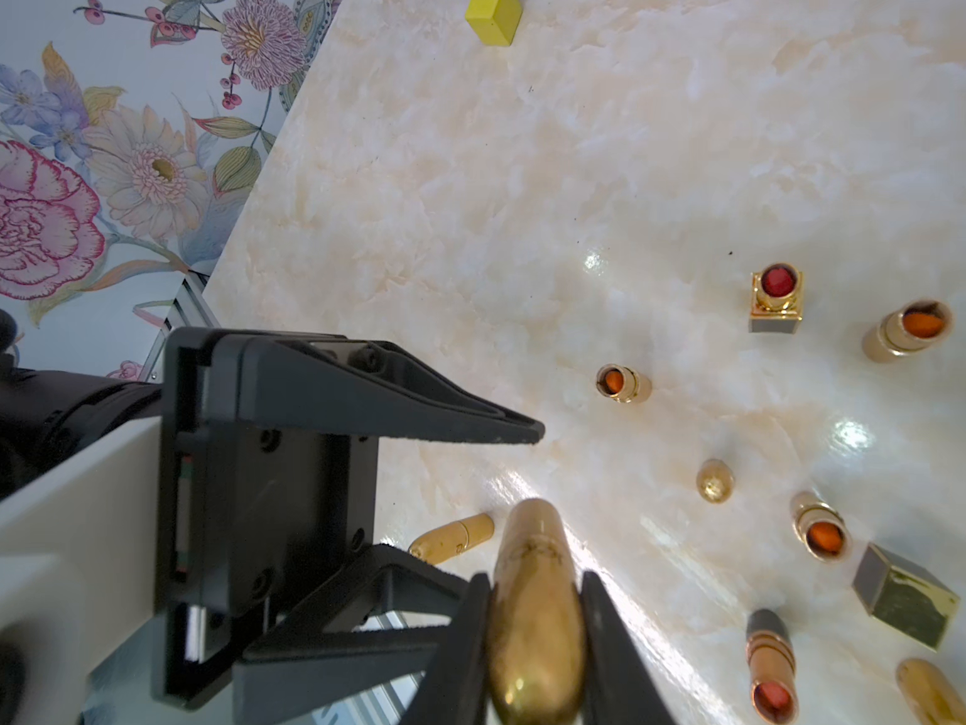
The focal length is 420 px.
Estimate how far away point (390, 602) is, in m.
0.153
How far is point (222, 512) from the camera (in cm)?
10.5
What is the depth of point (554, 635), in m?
0.072
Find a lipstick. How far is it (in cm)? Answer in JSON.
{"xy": [776, 315], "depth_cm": 20.3}
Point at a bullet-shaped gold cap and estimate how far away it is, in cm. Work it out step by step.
Pixel: (537, 626)
Edges: (488, 625), (582, 619)
Size in the image = √((582 - 488)² + (625 - 619)²) = 94 px
True size ≈ 1.7 cm
Distance from the camera = focal length · true size / size in the image = 420 · 1.7 / 94 = 7.6 cm
